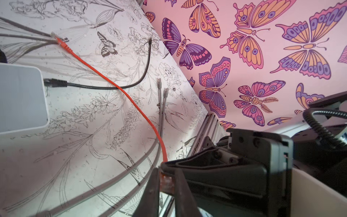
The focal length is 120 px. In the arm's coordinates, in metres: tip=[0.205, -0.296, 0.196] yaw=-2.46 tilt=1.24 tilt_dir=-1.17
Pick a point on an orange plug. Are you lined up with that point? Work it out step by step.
Orange plug: at (165, 183)
Going straight down, the gripper lands at: (163, 177)
Error right in the image ≈ 0.003 m
Error up in the image ≈ -0.004 m
Image right, in the arm's axes = (cos(yaw), sin(yaw)) = (cos(-2.46), sin(-2.46)) = (-0.777, -0.630)
Image up, in the arm's axes = (-sin(yaw), cos(yaw)) = (0.630, -0.777)
Move = error right · image right + error up · image up = 0.003 · (-0.777, -0.630) + (-0.004) · (0.630, -0.777) = (-0.005, 0.001) m
Target = tip + move = (0.205, -0.296) + (-0.005, 0.001) = (0.200, -0.295) m
Distance to move = √((-0.005)² + 0.001²) = 0.005 m
Lined up (within 0.02 m)? 0.005 < 0.02, so yes
